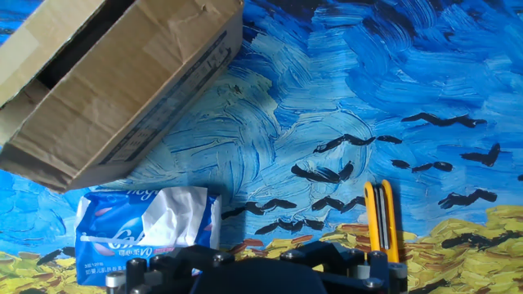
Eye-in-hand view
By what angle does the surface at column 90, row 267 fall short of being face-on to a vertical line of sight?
About 18 degrees
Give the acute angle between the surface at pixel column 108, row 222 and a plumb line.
About 70 degrees
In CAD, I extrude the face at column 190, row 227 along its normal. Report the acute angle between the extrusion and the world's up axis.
About 19 degrees
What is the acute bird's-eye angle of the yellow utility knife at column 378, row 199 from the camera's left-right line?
About 84 degrees
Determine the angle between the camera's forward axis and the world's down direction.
About 1 degree
